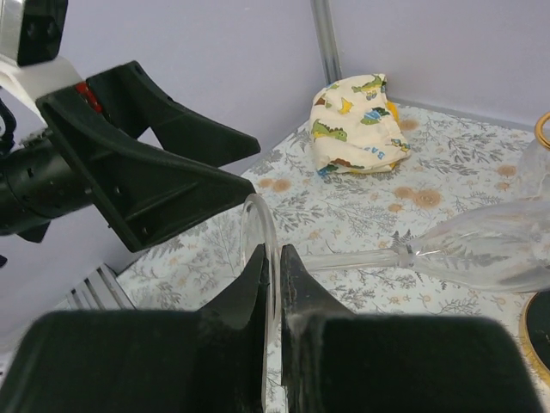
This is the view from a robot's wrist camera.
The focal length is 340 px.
The surface at 358,62 sits 83.0cm from the camera.
In camera coordinates, the surface at 313,73 has a depth of 86.9cm.
Looking at the surface at 59,83 and the surface at 57,209, what sits nearer the lens is the surface at 59,83.
The surface at 59,83 lies at a distance from the surface at 135,129 of about 5.6cm.
The distance between the lens and the surface at 194,15 is 61.2cm.
The estimated depth of the surface at 209,214 from the camera is 21.5cm.
From the viewpoint of this photo, the surface at 135,129 is 25.1cm away.
